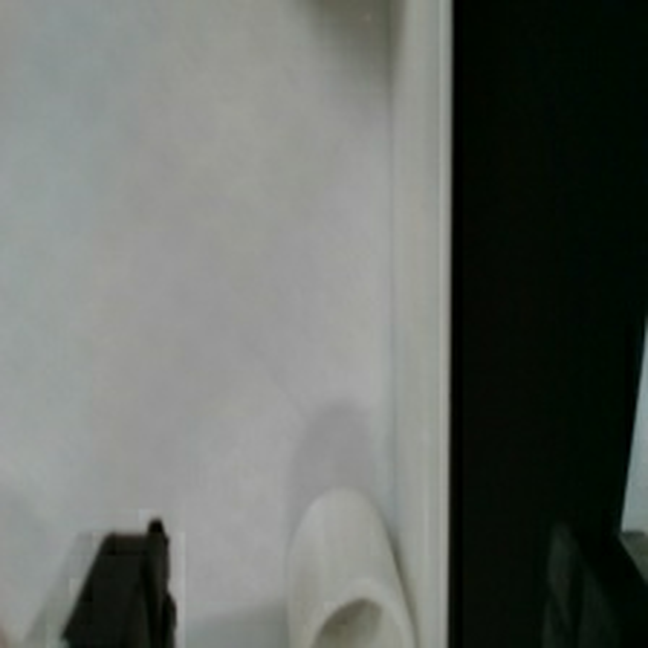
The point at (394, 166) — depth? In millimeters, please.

around 127 mm

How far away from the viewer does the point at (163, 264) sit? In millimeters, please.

around 122 mm

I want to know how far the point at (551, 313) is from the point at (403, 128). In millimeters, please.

around 60 mm

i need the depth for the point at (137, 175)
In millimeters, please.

around 117 mm

